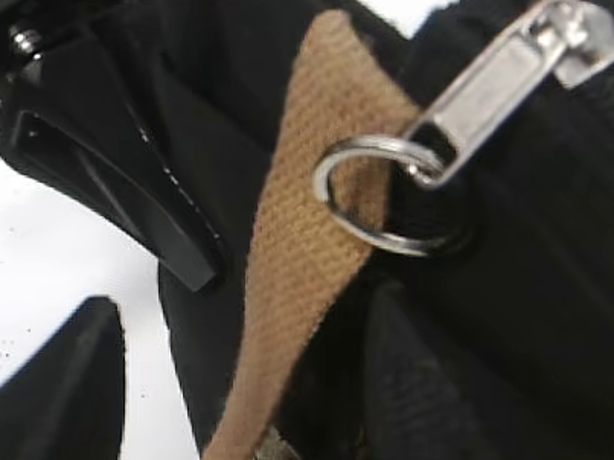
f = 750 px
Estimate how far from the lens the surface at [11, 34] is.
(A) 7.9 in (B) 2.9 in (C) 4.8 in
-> (A) 7.9 in
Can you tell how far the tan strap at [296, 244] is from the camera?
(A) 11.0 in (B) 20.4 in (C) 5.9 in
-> (C) 5.9 in
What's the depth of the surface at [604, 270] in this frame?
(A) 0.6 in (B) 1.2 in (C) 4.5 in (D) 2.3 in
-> (C) 4.5 in
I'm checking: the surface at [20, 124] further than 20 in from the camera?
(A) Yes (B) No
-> (B) No
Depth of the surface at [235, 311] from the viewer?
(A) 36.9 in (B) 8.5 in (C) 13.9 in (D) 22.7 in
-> (B) 8.5 in
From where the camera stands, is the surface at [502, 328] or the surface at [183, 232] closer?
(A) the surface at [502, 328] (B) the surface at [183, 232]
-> (A) the surface at [502, 328]
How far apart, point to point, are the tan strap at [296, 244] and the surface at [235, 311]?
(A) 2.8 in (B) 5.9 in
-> (A) 2.8 in
